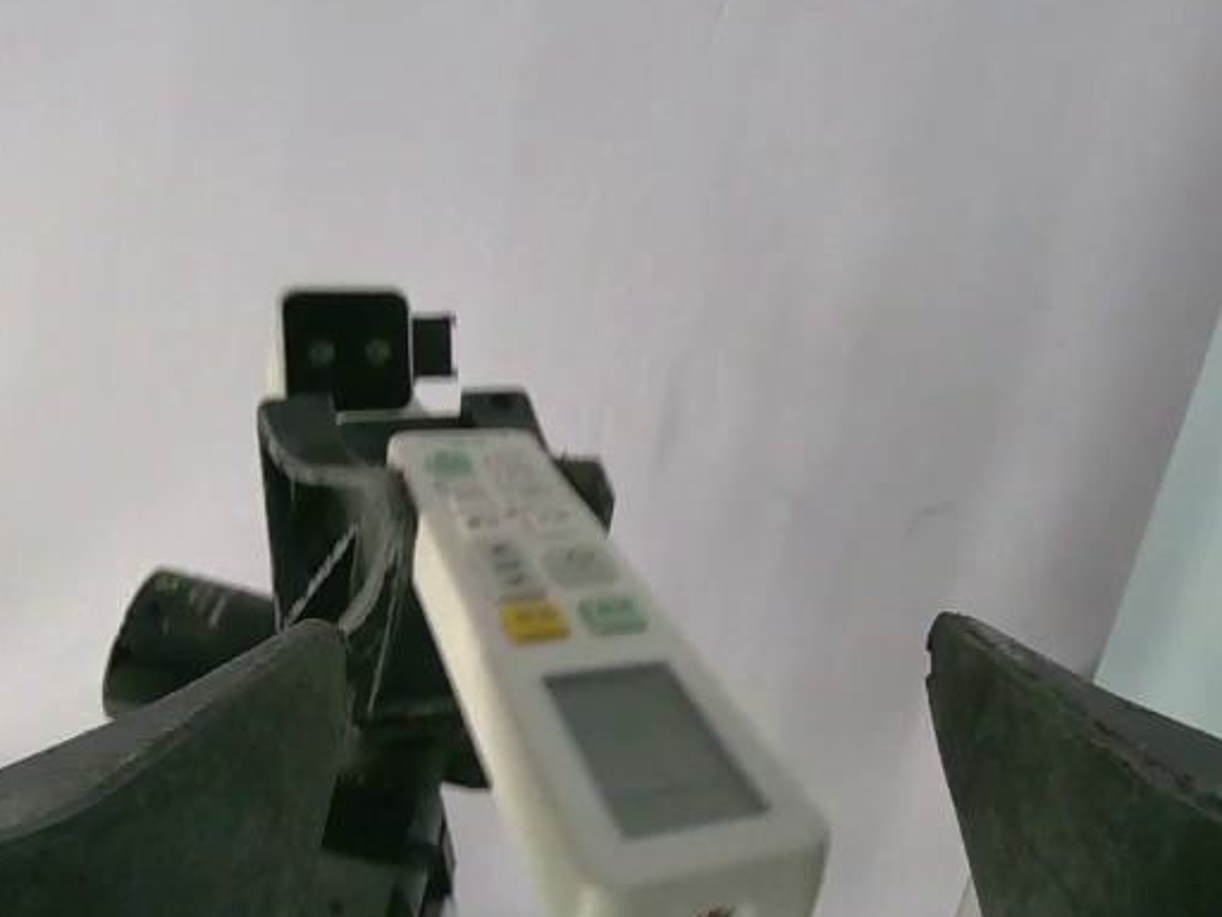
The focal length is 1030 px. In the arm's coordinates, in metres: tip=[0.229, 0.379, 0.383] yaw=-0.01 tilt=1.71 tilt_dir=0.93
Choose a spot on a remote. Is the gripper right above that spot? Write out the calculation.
Remote: at (664, 817)
Going straight down, the gripper lands: right of the picture
Offset right in the picture: about -0.012 m
Offset up in the picture: about -0.027 m
Picture right, in the arm's axes = (cos(yaw), sin(yaw)) = (cos(-0.01), sin(-0.01)) = (1.000, -0.010)
Picture up, in the arm's axes = (-sin(yaw), cos(yaw)) = (0.010, 1.000)
Move = offset right * picture right + offset up * picture up = -0.012 * (1.000, -0.010) + (-0.027) * (0.010, 1.000) = (-0.012, -0.027) m
Goal = tip + move = (0.229, 0.379) + (-0.012, -0.027) = (0.217, 0.352) m
Distance to move = sqrt((-0.012)^2 + (-0.027)^2) = 0.030 m
Lined up (within 0.02 m)? 0.030 >= 0.02, so no
